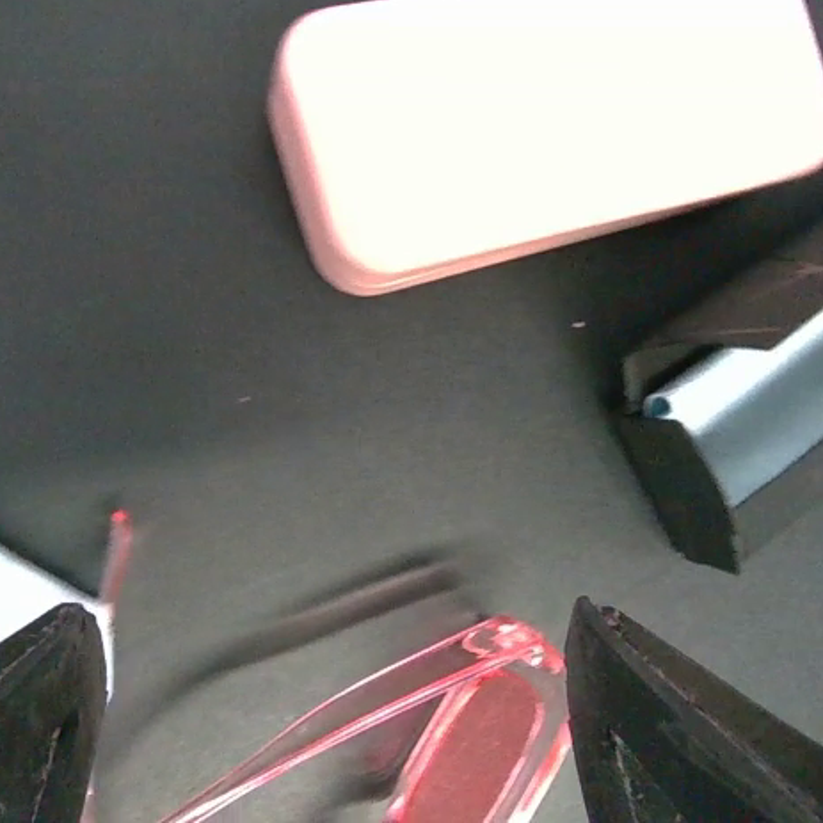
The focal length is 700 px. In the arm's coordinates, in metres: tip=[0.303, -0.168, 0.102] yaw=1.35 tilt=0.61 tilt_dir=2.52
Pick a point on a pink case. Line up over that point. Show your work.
Pink case: pixel (468, 128)
Where the gripper would land: (246, 564)
Gap right in the picture ≈ 0.048 m
Gap up in the picture ≈ 0.109 m
Picture right, in the arm's axes = (cos(yaw), sin(yaw)) = (cos(1.35), sin(1.35)) = (0.219, 0.976)
Picture up, in the arm's axes = (-sin(yaw), cos(yaw)) = (-0.976, 0.219)
Move = gap right × picture right + gap up × picture up = 0.048 × (0.219, 0.976) + 0.109 × (-0.976, 0.219) = (-0.096, 0.071) m
Goal = tip + move = (0.303, -0.168) + (-0.096, 0.071) = (0.207, -0.097) m
Length of the move = √((-0.096)² + 0.071²) = 0.119 m
Lined up to begin with (within 0.02 m)? 0.119 ≥ 0.02, so no
